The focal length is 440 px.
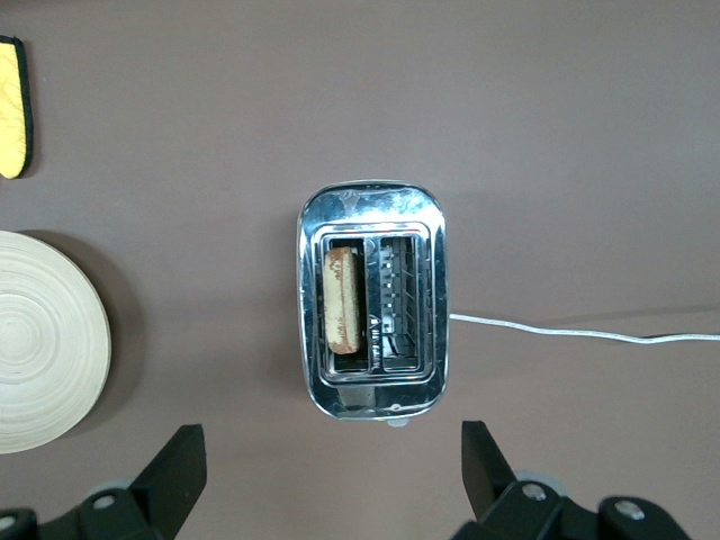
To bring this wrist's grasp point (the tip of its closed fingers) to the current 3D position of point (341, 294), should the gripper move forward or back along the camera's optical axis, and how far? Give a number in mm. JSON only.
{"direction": "forward", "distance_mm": 276}

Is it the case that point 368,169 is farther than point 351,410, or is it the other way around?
point 368,169

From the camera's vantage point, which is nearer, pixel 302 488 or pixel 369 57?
pixel 369 57

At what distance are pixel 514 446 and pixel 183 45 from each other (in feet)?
2.454

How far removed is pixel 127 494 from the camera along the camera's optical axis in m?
0.106

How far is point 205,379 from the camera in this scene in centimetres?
63.2

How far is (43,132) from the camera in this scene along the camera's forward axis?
0.595 meters

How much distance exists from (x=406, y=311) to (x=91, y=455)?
522 millimetres

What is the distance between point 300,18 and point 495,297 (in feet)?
1.566

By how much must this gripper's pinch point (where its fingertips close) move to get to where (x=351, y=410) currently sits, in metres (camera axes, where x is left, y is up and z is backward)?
(0.001, -0.085, -0.293)

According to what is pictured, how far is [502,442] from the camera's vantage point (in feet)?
2.147

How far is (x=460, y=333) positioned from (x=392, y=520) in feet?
1.004

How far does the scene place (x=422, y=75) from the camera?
0.605 metres

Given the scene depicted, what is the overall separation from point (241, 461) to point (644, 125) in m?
0.766

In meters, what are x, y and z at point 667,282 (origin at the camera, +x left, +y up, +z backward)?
(-0.454, -0.016, -0.641)

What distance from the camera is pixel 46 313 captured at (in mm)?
586

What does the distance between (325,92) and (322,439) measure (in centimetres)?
49.9

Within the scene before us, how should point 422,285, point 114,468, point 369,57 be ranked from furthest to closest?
point 114,468, point 369,57, point 422,285

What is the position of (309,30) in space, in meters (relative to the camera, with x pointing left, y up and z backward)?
(0.072, 0.332, -0.595)

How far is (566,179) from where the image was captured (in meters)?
0.624

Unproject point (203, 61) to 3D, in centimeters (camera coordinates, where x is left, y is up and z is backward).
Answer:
(21.9, 29.0, -59.4)

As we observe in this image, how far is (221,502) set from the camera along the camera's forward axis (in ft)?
2.128

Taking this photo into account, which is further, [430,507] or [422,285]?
[430,507]

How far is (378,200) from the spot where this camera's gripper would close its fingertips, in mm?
307

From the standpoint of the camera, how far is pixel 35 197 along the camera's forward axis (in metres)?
0.603

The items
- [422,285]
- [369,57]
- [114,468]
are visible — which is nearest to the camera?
[422,285]

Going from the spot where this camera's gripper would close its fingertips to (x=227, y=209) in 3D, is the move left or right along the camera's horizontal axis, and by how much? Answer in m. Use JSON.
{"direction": "left", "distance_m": 0.179}
